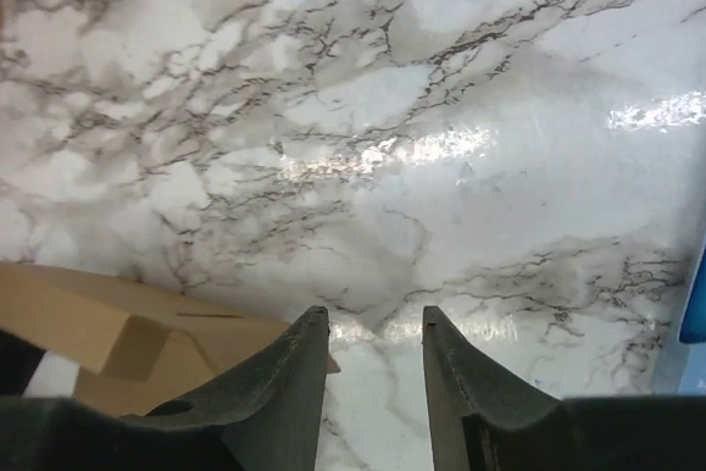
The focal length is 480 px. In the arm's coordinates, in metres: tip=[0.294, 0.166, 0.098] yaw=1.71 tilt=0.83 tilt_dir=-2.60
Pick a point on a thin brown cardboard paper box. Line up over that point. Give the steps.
Thin brown cardboard paper box: pixel (144, 343)
Going straight down, the gripper lands at: (448, 275)
Gap right in the picture: about -0.094 m
Gap up in the picture: about -0.018 m
Picture right, in the arm's axes = (cos(yaw), sin(yaw)) = (cos(1.71), sin(1.71)) = (-0.139, 0.990)
Picture up, in the arm's axes = (-sin(yaw), cos(yaw)) = (-0.990, -0.139)
Move = gap right * picture right + gap up * picture up = -0.094 * (-0.139, 0.990) + (-0.018) * (-0.990, -0.139) = (0.031, -0.091) m
Target = tip + move = (0.294, 0.166) + (0.031, -0.091) = (0.325, 0.075) m
Distance to move = sqrt(0.031^2 + (-0.091)^2) = 0.096 m
Lined up before the move (within 0.02 m)? 0.096 >= 0.02, so no
